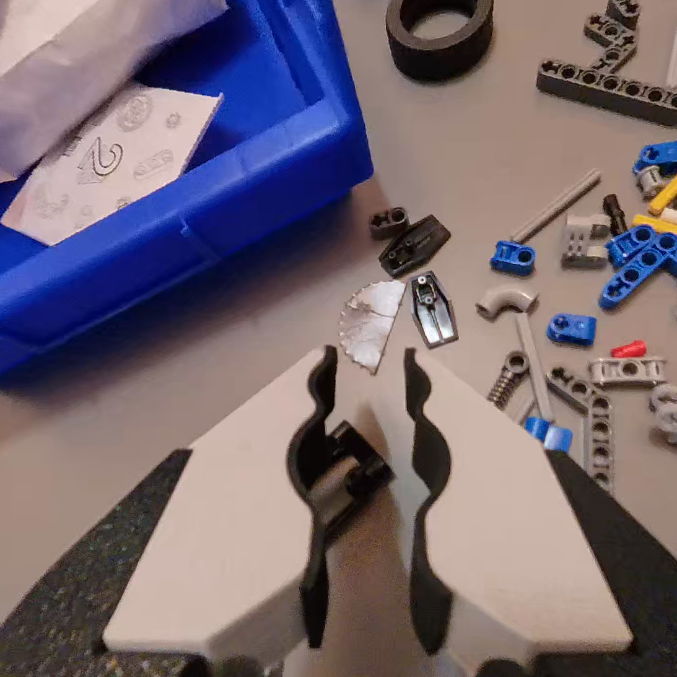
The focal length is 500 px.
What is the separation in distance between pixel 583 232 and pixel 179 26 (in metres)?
0.190

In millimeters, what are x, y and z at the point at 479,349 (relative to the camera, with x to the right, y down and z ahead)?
(51, 5, 177)

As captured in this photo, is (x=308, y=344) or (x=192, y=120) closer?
(x=308, y=344)

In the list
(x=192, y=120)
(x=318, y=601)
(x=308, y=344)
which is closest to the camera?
(x=318, y=601)

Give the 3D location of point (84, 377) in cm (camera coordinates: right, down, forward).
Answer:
(-10.7, 1.9, 21.9)

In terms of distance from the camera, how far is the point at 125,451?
0.202 metres

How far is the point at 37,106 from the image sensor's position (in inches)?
9.40

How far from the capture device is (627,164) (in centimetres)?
18.6

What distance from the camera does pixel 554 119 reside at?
0.200 meters

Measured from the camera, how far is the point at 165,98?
9.31 inches

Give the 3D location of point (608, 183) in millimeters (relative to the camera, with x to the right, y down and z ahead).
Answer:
(99, -55, 185)

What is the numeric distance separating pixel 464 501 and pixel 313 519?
2.6 cm

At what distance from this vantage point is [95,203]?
0.230 meters

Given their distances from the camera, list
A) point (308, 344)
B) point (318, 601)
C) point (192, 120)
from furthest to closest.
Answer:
point (192, 120)
point (308, 344)
point (318, 601)

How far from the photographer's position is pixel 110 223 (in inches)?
6.80

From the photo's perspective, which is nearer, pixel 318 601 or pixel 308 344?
pixel 318 601

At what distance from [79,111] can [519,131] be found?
19.1 cm

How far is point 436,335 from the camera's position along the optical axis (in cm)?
18.2

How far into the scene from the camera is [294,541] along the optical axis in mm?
74

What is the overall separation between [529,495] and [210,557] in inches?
2.08

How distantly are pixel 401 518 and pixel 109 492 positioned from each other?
0.117 metres

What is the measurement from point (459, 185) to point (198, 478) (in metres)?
0.159
